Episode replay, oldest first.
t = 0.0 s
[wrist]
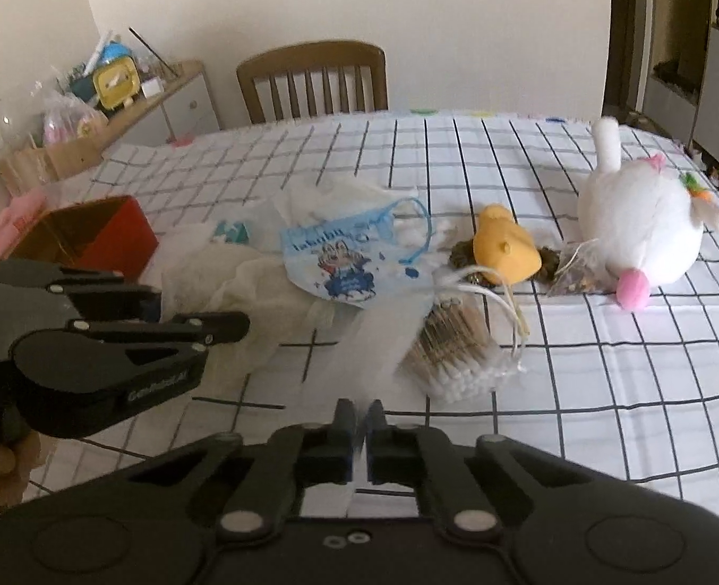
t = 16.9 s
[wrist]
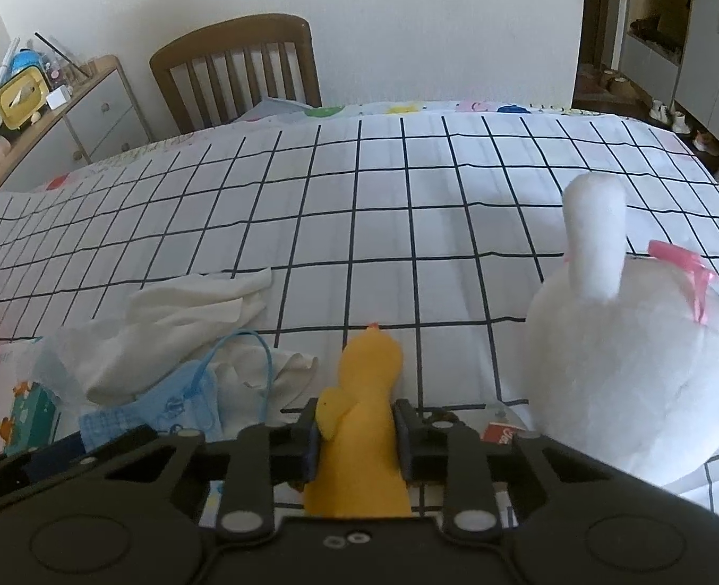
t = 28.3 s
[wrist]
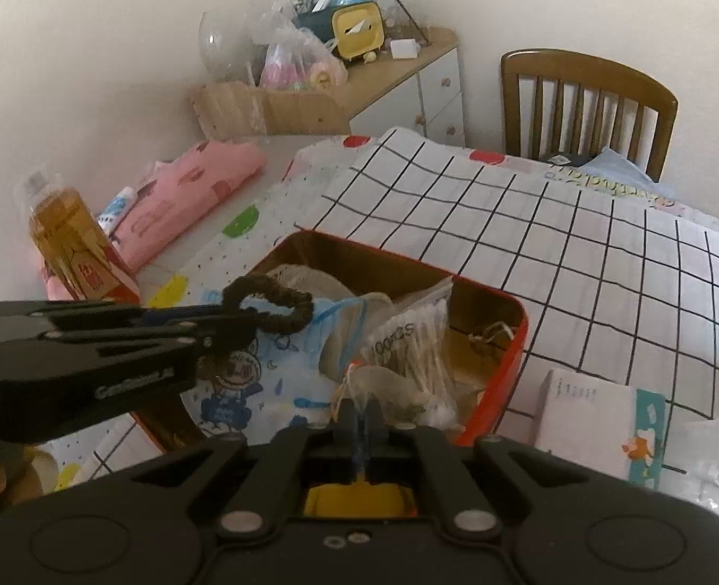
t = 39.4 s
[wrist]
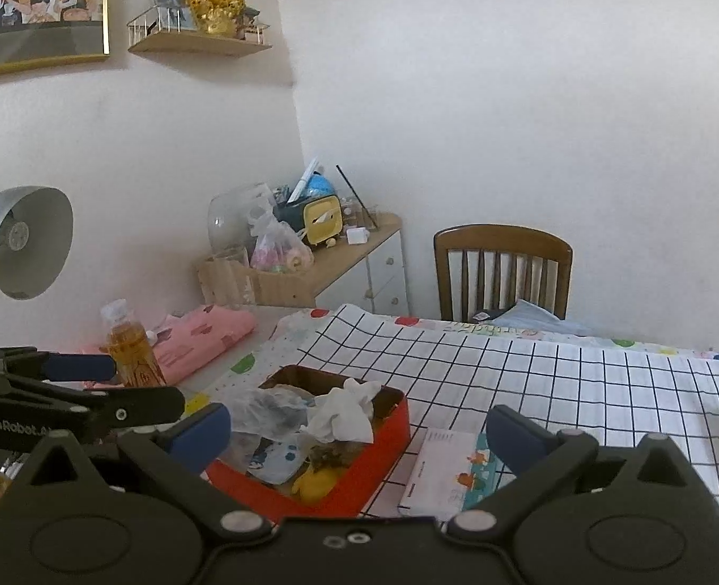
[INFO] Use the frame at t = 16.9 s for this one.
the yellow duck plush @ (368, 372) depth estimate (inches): 5.9
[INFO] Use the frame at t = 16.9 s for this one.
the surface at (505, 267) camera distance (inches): 8.9
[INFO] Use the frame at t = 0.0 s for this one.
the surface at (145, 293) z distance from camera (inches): 8.0
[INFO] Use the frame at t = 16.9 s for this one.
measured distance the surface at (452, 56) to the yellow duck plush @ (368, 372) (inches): 40.9
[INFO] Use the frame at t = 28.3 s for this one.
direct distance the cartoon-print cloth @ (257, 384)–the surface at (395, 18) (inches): 39.6
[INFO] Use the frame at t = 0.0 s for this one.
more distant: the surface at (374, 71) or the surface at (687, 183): surface at (374, 71)
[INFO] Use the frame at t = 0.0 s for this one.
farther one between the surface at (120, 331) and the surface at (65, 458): surface at (65, 458)
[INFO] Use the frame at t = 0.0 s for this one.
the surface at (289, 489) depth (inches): 2.7
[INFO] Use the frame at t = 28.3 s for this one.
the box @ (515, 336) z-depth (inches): 7.8
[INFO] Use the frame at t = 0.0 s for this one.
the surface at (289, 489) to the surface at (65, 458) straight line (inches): 10.3
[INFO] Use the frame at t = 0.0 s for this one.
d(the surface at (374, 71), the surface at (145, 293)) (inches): 36.8
